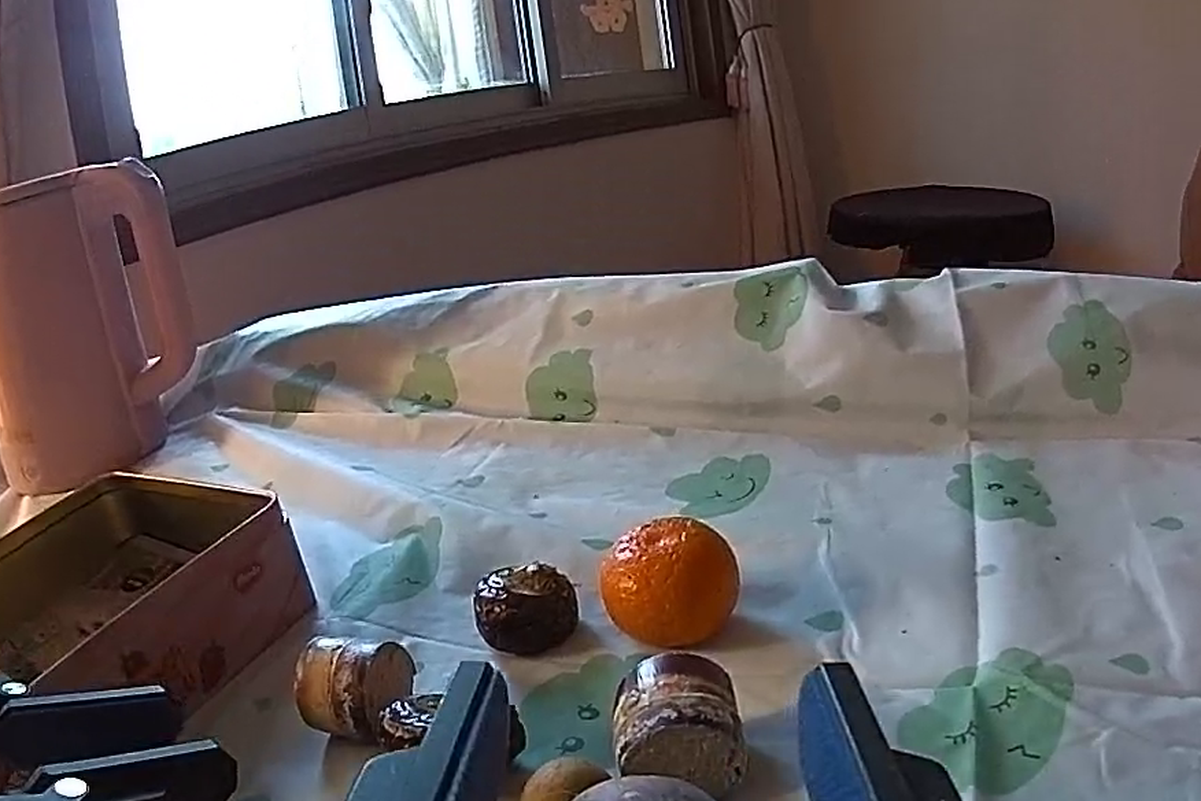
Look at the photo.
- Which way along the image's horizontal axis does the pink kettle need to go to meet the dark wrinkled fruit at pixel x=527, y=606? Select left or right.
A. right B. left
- A.
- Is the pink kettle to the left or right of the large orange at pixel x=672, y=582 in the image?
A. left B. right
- A.
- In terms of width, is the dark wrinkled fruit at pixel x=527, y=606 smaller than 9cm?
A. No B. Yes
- B.
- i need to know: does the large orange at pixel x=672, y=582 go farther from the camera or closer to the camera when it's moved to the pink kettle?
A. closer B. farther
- B.
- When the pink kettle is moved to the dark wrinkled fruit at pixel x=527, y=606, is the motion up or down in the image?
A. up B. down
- B.
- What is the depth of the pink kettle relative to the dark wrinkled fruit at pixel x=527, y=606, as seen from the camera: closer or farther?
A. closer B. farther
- B.
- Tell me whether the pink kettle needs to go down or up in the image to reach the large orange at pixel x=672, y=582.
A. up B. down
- B.
